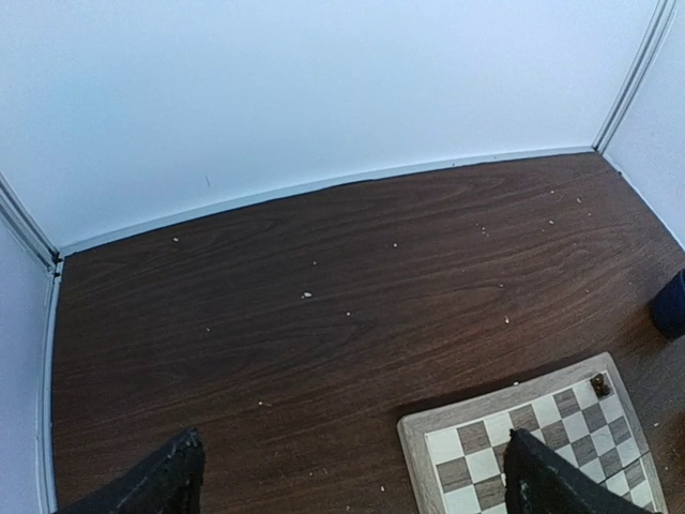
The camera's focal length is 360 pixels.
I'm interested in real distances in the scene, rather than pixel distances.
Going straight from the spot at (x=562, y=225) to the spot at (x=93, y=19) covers 72.0 cm.
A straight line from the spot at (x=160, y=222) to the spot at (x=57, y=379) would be 27.5 cm long.
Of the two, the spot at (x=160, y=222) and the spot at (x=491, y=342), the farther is the spot at (x=160, y=222).
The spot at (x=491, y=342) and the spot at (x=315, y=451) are 23.9 cm apart.
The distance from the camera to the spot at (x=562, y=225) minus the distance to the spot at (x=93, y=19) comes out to 27.7 cm.
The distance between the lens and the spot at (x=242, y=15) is 32.9 cm.
